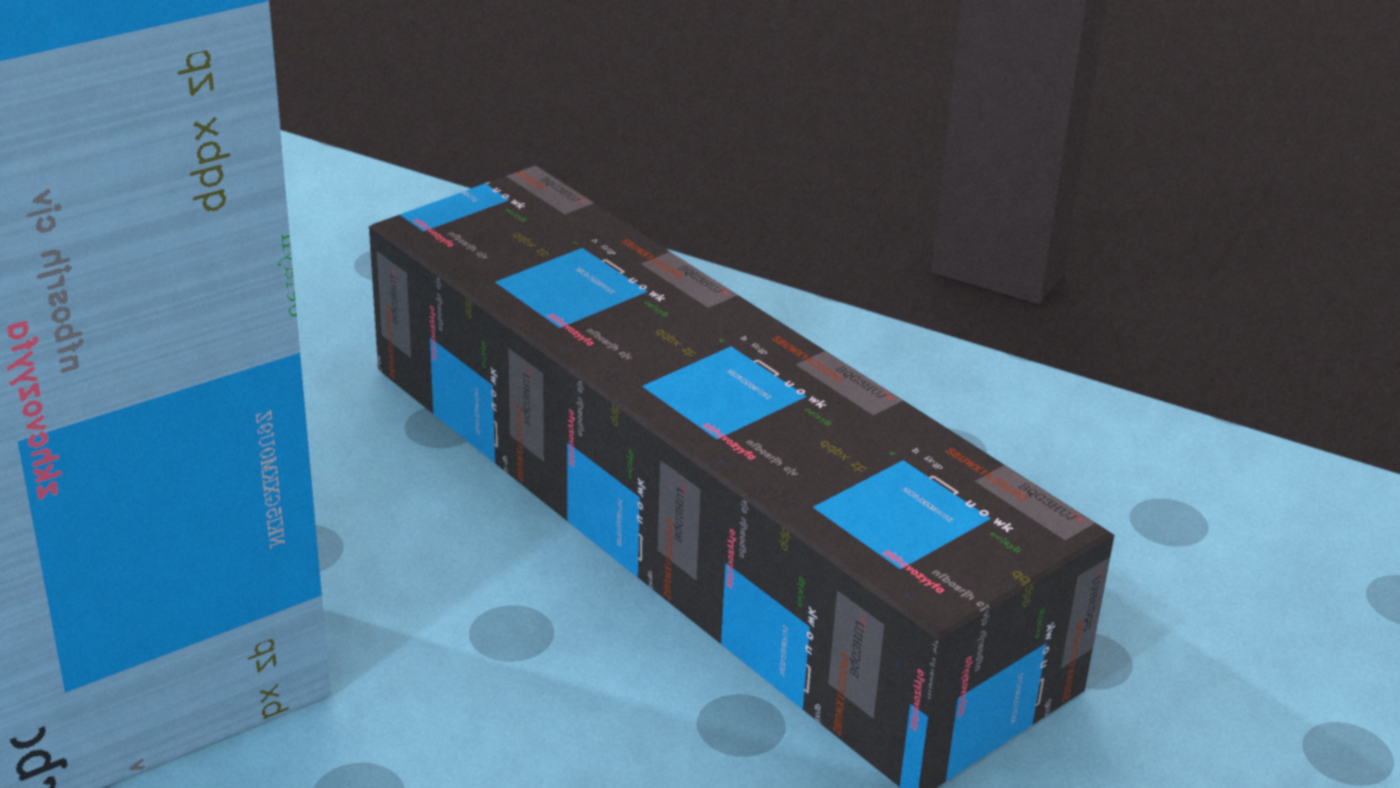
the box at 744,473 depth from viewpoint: 39.0 centimeters
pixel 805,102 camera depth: 255.8 centimeters
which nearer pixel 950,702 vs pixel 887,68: Pixel 950,702
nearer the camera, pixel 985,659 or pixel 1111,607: Pixel 985,659
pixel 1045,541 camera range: 37.6 centimeters
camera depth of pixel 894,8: 280.2 centimeters
